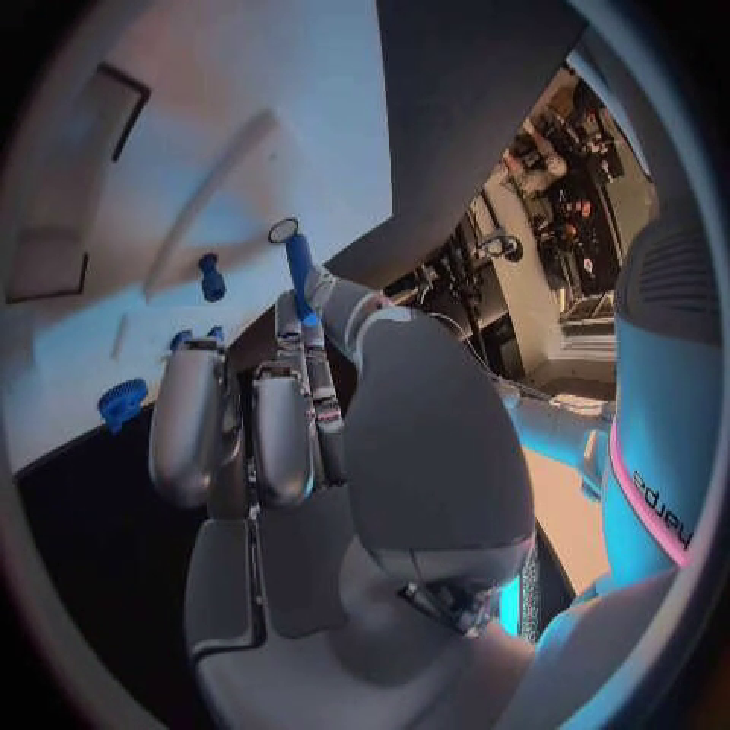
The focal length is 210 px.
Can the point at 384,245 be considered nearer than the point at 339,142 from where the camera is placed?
No

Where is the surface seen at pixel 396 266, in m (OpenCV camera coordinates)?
(0.082, -0.176, 0.440)

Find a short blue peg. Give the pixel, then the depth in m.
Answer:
(212, 277), 0.092 m

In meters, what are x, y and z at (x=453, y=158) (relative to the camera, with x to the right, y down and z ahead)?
(0.091, -0.159, 0.148)

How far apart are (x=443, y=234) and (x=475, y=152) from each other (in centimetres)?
26.2

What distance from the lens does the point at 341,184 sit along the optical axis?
0.119 m

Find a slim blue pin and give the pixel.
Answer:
(298, 271)

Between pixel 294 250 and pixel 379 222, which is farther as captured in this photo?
pixel 379 222

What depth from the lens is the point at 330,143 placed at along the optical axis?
8.4 cm

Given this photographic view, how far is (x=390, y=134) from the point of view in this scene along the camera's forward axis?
96mm

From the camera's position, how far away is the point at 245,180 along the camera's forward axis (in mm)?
73

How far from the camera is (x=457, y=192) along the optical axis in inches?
8.78

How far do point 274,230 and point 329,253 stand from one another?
0.093 m

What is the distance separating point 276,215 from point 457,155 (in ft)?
0.565

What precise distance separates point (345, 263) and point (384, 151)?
0.525 feet

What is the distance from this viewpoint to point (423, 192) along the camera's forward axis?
0.617ft

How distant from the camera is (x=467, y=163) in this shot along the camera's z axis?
163 millimetres

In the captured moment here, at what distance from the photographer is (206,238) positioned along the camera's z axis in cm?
8.3

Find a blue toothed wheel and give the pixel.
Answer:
(122, 403)

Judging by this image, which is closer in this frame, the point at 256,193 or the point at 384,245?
the point at 256,193
